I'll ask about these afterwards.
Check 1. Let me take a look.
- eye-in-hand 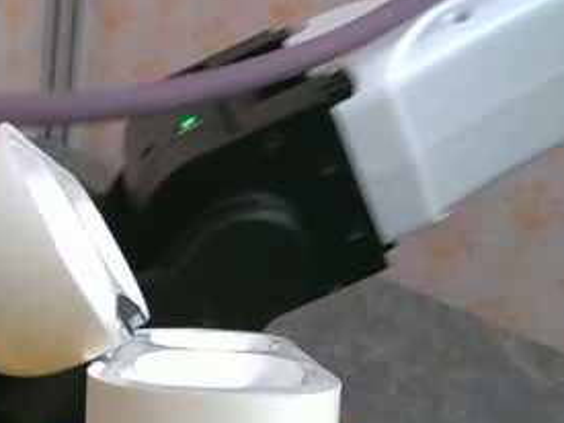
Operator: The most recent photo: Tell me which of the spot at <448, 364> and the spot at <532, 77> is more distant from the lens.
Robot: spot at <448, 364>
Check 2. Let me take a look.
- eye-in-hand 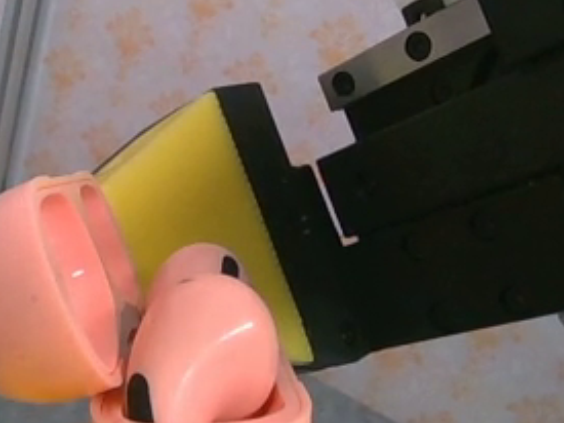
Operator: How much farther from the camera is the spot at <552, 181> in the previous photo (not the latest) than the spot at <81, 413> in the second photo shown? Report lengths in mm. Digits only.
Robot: 152
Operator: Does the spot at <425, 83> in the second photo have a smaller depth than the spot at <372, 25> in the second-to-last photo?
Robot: yes
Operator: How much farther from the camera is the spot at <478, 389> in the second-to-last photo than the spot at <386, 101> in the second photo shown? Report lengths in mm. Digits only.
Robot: 478
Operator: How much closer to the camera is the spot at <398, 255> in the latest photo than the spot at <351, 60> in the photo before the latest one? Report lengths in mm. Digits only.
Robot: 43
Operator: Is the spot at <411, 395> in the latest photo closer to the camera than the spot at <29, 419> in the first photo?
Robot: no
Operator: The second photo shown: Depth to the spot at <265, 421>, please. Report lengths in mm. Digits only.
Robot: 72
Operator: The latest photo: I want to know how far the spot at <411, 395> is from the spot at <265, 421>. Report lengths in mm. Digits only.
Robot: 727
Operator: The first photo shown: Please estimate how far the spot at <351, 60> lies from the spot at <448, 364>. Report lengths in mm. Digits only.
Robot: 508
